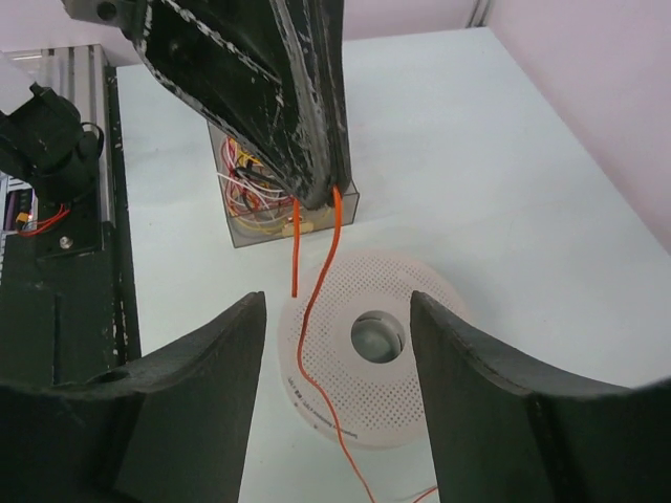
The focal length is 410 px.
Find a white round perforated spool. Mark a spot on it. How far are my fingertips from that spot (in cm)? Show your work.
Where the fingertips would meet: pixel (337, 300), depth ≈ 14.9 cm
White round perforated spool: pixel (375, 397), depth ≈ 37.7 cm
Forward = object depth − fingertip depth = 37.7 − 14.9 = 22.8 cm
Right of the fingertips ≈ 3.4 cm
Down from the fingertips ≈ 11.5 cm
Straight-line distance = √(forward² + right² + down²) = √(22.8² + 3.4² + 11.5²) = 25.8 cm
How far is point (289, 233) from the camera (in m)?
0.518
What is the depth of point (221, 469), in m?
0.094
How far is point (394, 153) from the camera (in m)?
0.621
